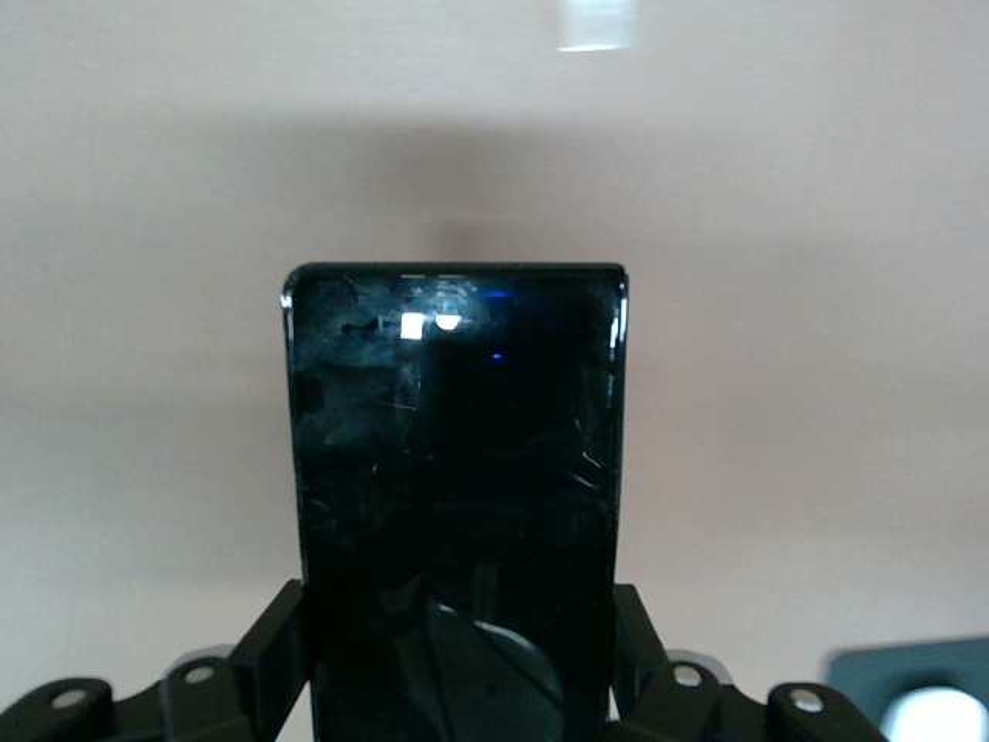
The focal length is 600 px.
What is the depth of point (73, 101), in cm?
22.6
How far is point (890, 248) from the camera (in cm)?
26.7
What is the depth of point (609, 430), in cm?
12.5
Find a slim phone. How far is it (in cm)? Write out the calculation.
Position in the image: (455, 390)
Endpoints: (299, 503), (617, 503)
Apparent size = 617 - 299 = 318 px
Real size ≈ 6.8 cm
Distance from the camera = focal length × real size / apparent size = 600 × 6.8 / 318 = 12.8 cm
